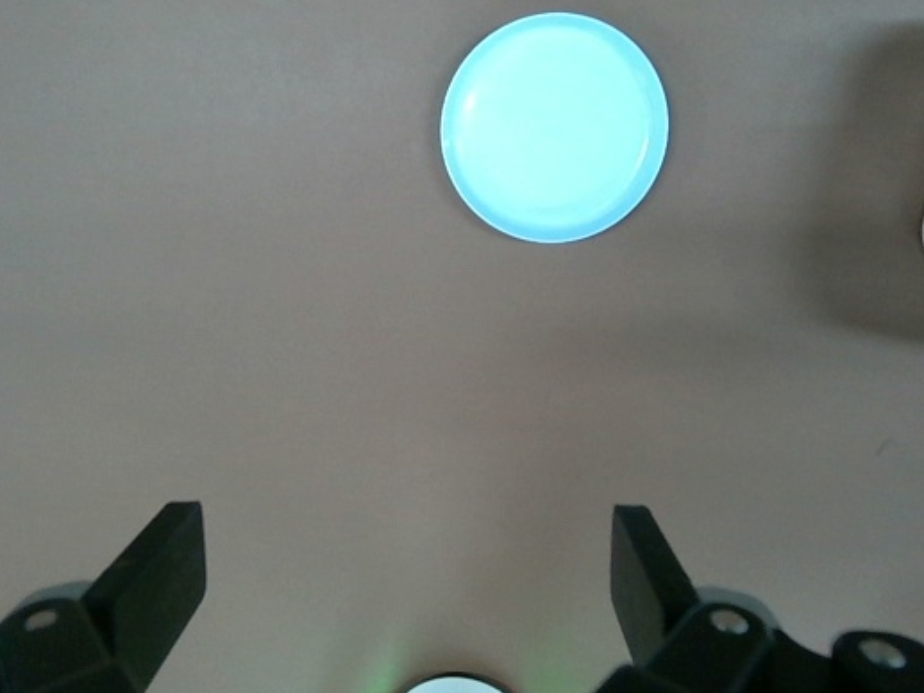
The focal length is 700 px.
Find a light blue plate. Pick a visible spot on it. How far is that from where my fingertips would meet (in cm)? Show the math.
Where the fingertips would meet: at (407, 544), depth: about 16.4 cm
Light blue plate: at (554, 115), depth: about 57.8 cm
Forward = object depth - fingertip depth = 57.8 - 16.4 = 41.4 cm
Right of the fingertips: about 9.7 cm
Down from the fingertips: about -20.2 cm
Distance = sqrt(forward^2 + right^2 + down^2) = sqrt(41.4^2 + 9.7^2 + (-20.2)^2) = 47.1 cm
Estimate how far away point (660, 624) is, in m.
0.12
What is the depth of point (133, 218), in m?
0.63
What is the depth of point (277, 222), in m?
0.62
